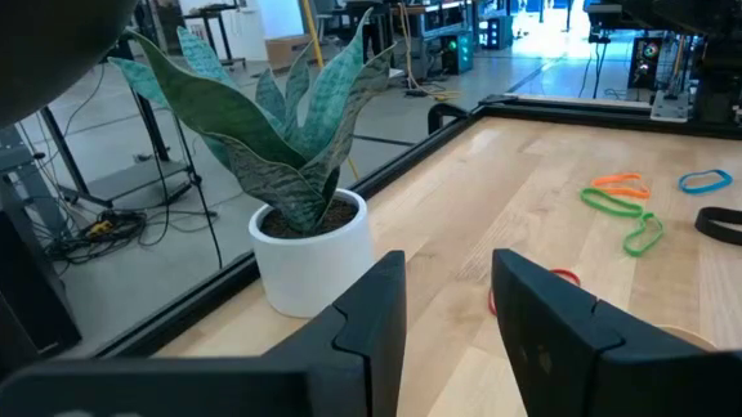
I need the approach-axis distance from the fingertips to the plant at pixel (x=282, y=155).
17.7 cm.
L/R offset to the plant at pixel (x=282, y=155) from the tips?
That's 9.6 cm to the left.
